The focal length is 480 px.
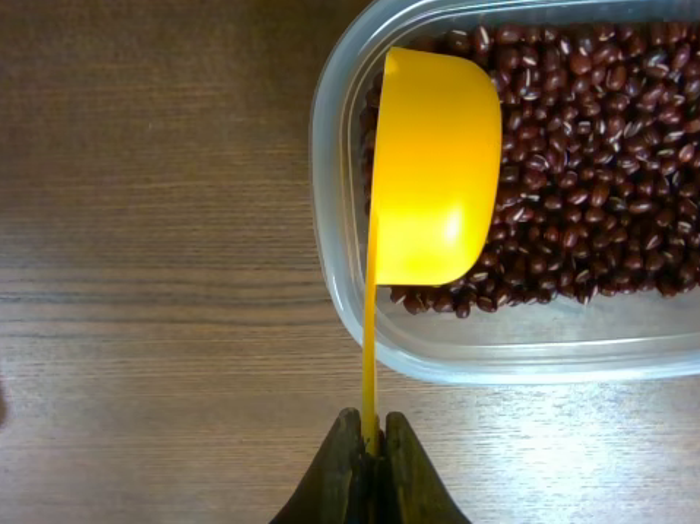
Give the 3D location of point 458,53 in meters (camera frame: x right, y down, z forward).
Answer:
(0.033, -0.063, 0.141)

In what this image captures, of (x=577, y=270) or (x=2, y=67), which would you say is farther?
(x=2, y=67)

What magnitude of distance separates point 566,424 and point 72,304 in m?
0.253

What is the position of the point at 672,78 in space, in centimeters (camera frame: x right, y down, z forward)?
(10.7, -6.1, 15.0)

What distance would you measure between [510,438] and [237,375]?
0.480ft

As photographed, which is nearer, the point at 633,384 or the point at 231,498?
the point at 633,384

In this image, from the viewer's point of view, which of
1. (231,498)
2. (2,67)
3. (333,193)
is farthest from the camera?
(231,498)

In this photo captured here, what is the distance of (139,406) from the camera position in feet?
0.823

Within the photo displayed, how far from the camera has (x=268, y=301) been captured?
0.224 metres

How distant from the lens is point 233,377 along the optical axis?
24.1 centimetres

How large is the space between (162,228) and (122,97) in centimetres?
5.6

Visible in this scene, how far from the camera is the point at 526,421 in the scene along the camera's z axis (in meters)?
0.243

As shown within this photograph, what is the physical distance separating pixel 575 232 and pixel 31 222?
0.227 meters

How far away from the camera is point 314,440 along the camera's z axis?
254mm

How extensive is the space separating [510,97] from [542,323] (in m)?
0.118

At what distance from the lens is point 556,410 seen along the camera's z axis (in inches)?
9.43

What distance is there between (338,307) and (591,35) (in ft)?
0.370

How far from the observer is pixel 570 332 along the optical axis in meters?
0.222

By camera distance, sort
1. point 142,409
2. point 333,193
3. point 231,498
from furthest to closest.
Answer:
point 231,498 > point 142,409 > point 333,193

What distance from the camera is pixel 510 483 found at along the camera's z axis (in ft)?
0.849

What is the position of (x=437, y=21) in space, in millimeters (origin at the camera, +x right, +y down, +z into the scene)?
(24, -67, 129)

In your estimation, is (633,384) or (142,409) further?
(142,409)

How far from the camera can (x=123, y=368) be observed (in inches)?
9.55
